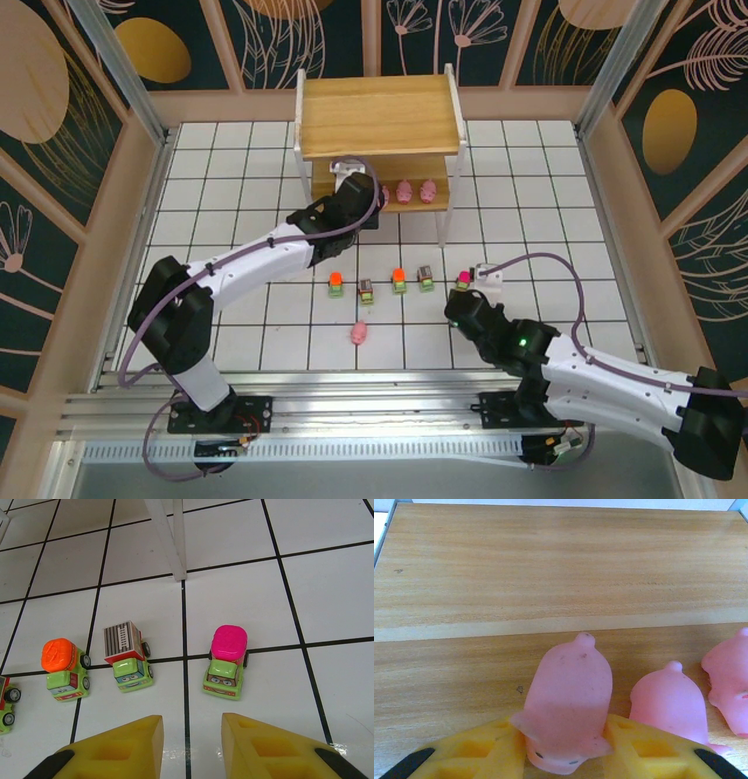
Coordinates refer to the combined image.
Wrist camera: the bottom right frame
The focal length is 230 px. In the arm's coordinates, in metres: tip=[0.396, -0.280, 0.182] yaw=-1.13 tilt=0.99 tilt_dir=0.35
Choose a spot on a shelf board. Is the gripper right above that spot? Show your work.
Shelf board: at (549, 569)
Spot straight below the gripper: (563, 724)
Gap right in the image ≈ -0.008 m
Gap up in the image ≈ 0.099 m
Image right, in the arm's axes = (cos(yaw), sin(yaw)) = (cos(-1.13), sin(-1.13)) = (0.427, -0.904)
Image up, in the arm's axes = (-sin(yaw), cos(yaw)) = (0.904, 0.427)
Move = gap right · image right + gap up · image up = -0.008 · (0.427, -0.904) + 0.099 · (0.904, 0.427) = (0.086, 0.050) m
New position = tip + move = (0.396, -0.280) + (0.086, 0.050) = (0.482, -0.230) m
Distance to move = √(0.086² + 0.050²) = 0.099 m
Lined up (within 0.02 m)? 0.099 ≥ 0.02, so no
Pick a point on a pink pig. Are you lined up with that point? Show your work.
Pink pig: at (570, 703)
Spot straight below the gripper: (563, 724)
Gap right in the image ≈ -0.001 m
Gap up in the image ≈ 0.003 m
Image right, in the arm's axes = (cos(yaw), sin(yaw)) = (cos(-1.13), sin(-1.13)) = (0.427, -0.904)
Image up, in the arm's axes = (-sin(yaw), cos(yaw)) = (0.904, 0.427)
Move = gap right · image right + gap up · image up = -0.001 · (0.427, -0.904) + 0.003 · (0.904, 0.427) = (0.002, 0.002) m
New position = tip + move = (0.396, -0.280) + (0.002, 0.002) = (0.398, -0.278) m
Distance to move = √(0.002² + 0.002²) = 0.003 m
Lined up (within 0.02 m)? 0.003 < 0.02, so yes
